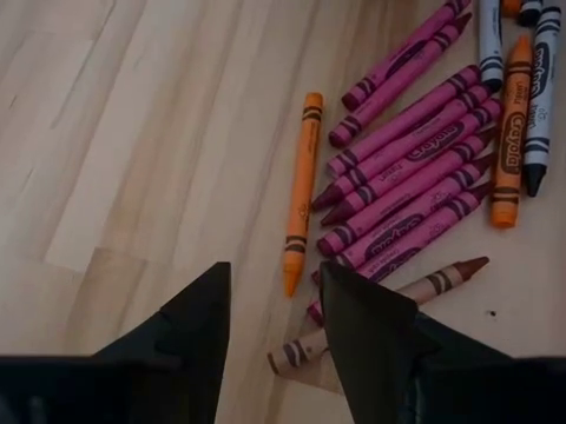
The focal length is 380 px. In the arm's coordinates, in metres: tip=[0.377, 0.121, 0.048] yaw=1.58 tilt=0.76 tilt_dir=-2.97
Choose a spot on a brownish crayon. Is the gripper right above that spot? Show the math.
Brownish crayon: pixel (434, 283)
Where the gripper would land: (291, 307)
Error right in the picture ≈ 0.054 m
Error up in the picture ≈ 0.007 m
Picture right, in the arm's axes = (cos(yaw), sin(yaw)) = (cos(1.58), sin(1.58)) = (-0.009, 1.000)
Picture up, in the arm's axes = (-sin(yaw), cos(yaw)) = (-1.000, -0.009)
Move = error right × picture right + error up × picture up = 0.054 × (-0.009, 1.000) + 0.007 × (-1.000, -0.009) = (-0.007, 0.054) m
New position = tip + move = (0.377, 0.121) + (-0.007, 0.054) = (0.370, 0.175) m
Distance to move = √((-0.007)² + 0.054²) = 0.054 m
Lined up (within 0.02 m)? 0.054 ≥ 0.02, so no
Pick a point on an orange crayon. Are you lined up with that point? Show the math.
Orange crayon: pixel (298, 187)
Where the gripper would land: (291, 307)
Error right in the picture ≈ 0.005 m
Error up in the picture ≈ 0.049 m
Picture right, in the arm's axes = (cos(yaw), sin(yaw)) = (cos(1.58), sin(1.58)) = (-0.009, 1.000)
Picture up, in the arm's axes = (-sin(yaw), cos(yaw)) = (-1.000, -0.009)
Move = error right × picture right + error up × picture up = 0.005 × (-0.009, 1.000) + 0.049 × (-1.000, -0.009) = (-0.049, 0.005) m
New position = tip + move = (0.377, 0.121) + (-0.049, 0.005) = (0.328, 0.126) m
Distance to move = √((-0.049)² + 0.005²) = 0.049 m
Lined up (within 0.02 m)? 0.049 ≥ 0.02, so no
